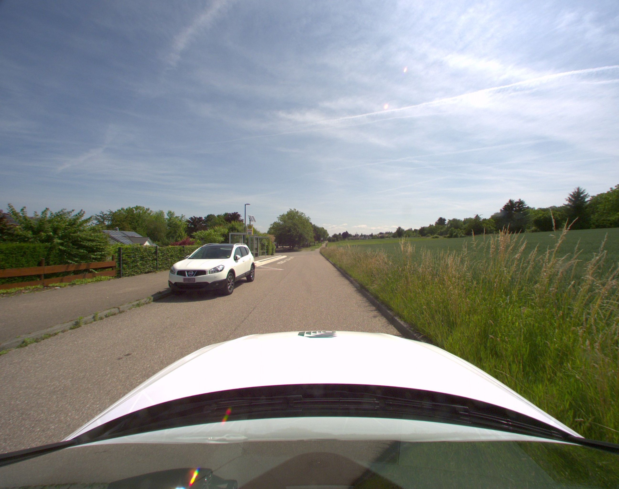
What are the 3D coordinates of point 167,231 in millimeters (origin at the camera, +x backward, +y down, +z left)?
(-71018, -3392, 45012)

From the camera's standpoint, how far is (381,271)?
22.6 feet

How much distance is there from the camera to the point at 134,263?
10681mm

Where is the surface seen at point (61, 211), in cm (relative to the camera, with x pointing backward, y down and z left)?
(-802, -106, 876)

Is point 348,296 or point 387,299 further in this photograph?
point 348,296

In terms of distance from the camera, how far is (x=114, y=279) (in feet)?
30.8

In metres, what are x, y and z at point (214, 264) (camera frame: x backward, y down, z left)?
(-6.95, 0.63, 2.99)

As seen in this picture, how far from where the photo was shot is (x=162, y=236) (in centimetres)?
6798

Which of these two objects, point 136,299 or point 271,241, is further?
point 271,241

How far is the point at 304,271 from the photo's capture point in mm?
13954

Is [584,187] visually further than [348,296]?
Yes

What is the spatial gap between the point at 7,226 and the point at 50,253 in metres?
2.20

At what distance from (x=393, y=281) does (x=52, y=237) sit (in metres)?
10.8

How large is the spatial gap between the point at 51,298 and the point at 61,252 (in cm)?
248

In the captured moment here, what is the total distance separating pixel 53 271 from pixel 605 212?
333 ft

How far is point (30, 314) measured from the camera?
4.71m

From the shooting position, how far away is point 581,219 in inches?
2292

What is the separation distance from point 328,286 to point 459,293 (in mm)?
5338

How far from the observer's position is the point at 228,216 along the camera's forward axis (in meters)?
76.1

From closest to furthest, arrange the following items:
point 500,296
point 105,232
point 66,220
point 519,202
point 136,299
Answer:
1. point 500,296
2. point 136,299
3. point 66,220
4. point 105,232
5. point 519,202

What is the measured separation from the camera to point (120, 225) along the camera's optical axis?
6045 cm

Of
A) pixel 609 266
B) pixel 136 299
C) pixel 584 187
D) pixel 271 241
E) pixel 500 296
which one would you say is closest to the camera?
pixel 500 296

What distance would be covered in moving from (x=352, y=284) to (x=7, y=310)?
8.93 m
